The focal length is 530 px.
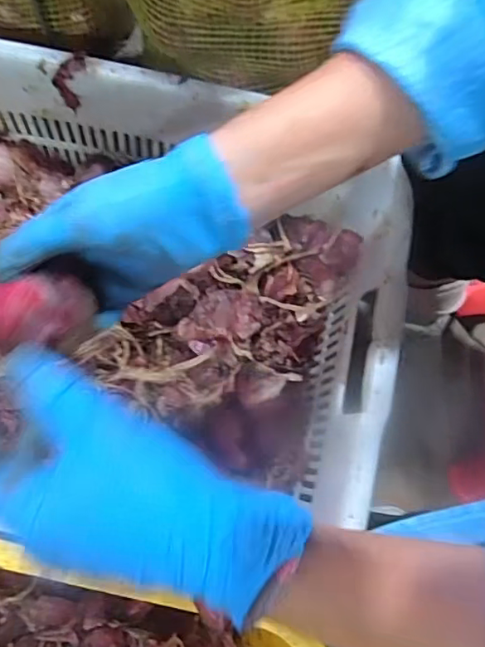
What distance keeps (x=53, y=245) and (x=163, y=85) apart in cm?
31.2

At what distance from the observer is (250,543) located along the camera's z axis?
0.192m

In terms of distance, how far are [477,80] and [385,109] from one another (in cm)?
4.3

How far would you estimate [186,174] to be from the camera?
0.269 meters

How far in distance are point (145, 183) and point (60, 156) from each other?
0.436 metres

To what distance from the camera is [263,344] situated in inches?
23.61

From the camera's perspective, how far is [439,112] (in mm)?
294

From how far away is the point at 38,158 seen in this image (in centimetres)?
61.6

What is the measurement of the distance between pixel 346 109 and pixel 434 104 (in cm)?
4.3

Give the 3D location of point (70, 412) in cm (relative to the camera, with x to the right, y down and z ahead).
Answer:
(-7.0, 3.6, 19.7)

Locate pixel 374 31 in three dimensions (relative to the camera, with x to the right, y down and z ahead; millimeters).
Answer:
(63, -149, 294)

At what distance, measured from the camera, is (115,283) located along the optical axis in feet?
1.052

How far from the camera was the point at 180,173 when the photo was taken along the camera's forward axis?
26.9 cm

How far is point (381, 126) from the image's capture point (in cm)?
30.2

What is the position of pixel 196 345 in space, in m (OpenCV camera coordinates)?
(-0.058, 0.027, 0.569)

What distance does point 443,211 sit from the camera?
1.396 ft
